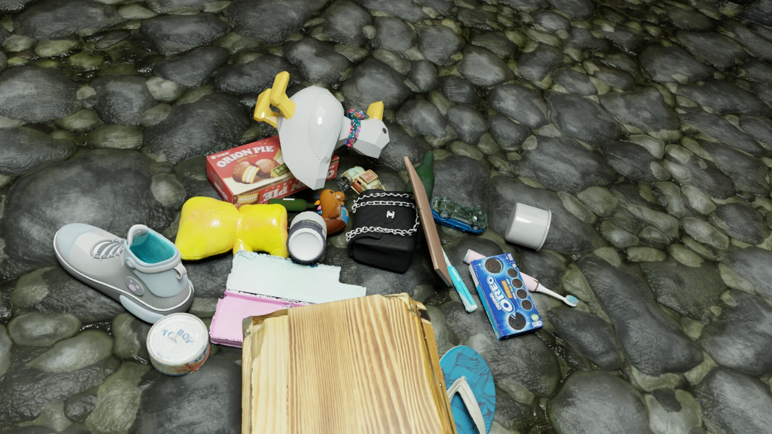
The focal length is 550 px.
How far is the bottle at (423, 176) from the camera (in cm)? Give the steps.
Edges: (430, 151), (410, 191)
Real size ≈ 9.5 cm
Size in pixels = √((430 − 410)² + (191 − 151)²) = 45 px
Distance from the camera = focal length × real size ÷ size in pixels = 550 × 9.5 ÷ 45 = 116.1 cm
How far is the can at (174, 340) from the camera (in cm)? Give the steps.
Edges: (146, 344), (209, 344)
Real size ≈ 9.4 cm
Size in pixels = 209 − 146 = 63 px
Distance from the camera = focal length × real size ÷ size in pixels = 550 × 9.4 ÷ 63 = 82.1 cm
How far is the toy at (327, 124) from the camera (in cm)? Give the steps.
Edges: (257, 100), (389, 141)
Real size ≈ 26.5 cm
Size in pixels = √((389 − 257)² + (141 − 100)²) = 138 px
Distance from the camera = focal length × real size ÷ size in pixels = 550 × 26.5 ÷ 138 = 105.6 cm
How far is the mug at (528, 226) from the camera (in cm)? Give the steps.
Edges: (534, 206), (522, 246)
Real size ≈ 8.3 cm
Size in pixels = √((534 − 522)² + (246 − 206)²) = 42 px
Distance from the camera = focal length × real size ÷ size in pixels = 550 × 8.3 ÷ 42 = 108.7 cm
